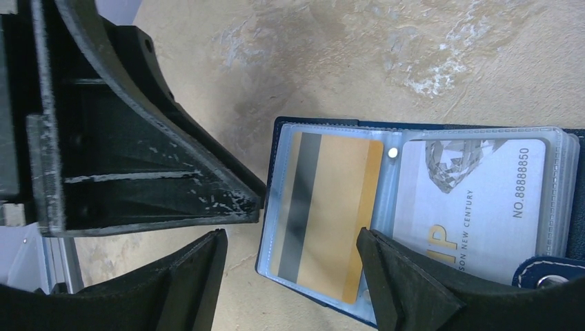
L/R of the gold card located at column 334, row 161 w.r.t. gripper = Right
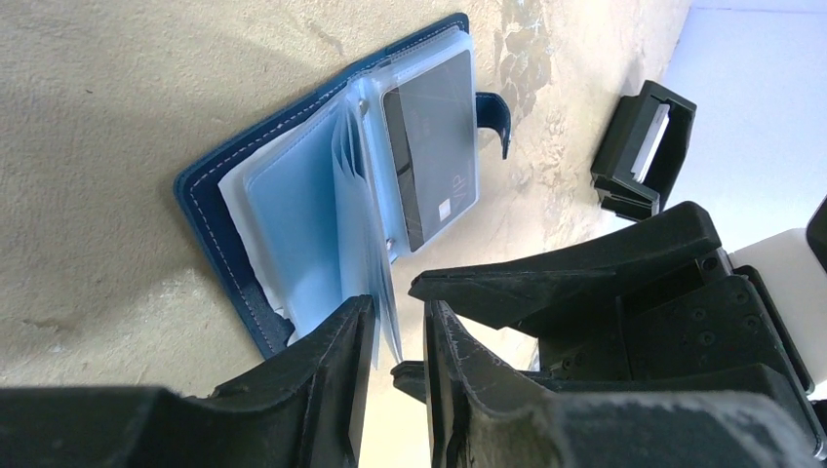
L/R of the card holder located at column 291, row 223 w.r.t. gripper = Left
